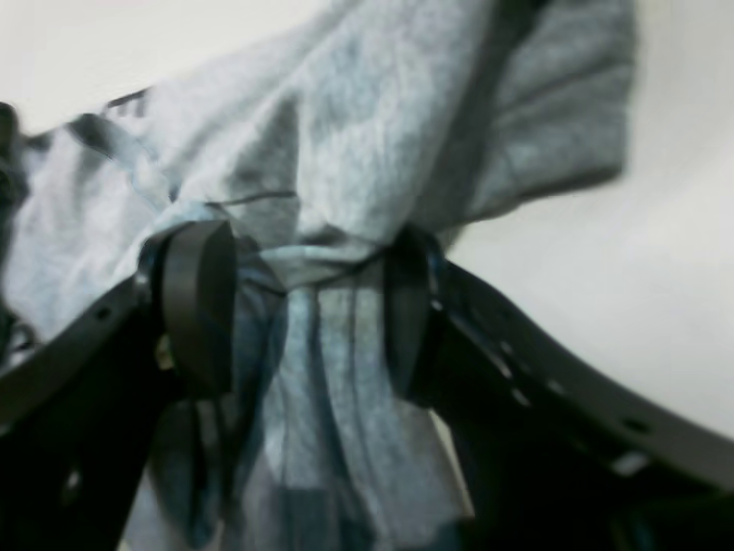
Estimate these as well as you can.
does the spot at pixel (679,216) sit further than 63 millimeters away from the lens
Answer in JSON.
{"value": true}
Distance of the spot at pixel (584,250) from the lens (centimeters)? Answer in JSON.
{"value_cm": 8.9}
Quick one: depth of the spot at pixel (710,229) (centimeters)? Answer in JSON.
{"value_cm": 7.9}
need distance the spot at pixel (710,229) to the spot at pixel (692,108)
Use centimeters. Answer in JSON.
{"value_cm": 2.3}
